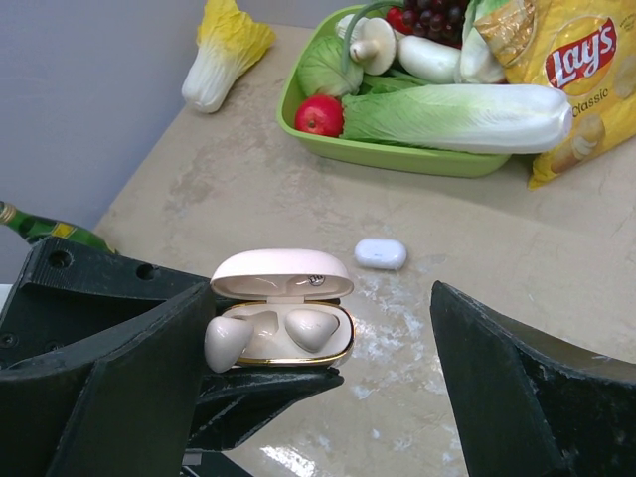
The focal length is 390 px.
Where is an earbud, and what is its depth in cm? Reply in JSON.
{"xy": [310, 328], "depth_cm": 13.8}
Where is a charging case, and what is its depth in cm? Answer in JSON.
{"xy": [279, 282], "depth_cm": 14.2}
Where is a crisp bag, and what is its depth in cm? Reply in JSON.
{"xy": [572, 47], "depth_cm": 42.0}
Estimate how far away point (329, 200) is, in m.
0.582
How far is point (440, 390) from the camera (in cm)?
43.5
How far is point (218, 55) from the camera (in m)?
0.687
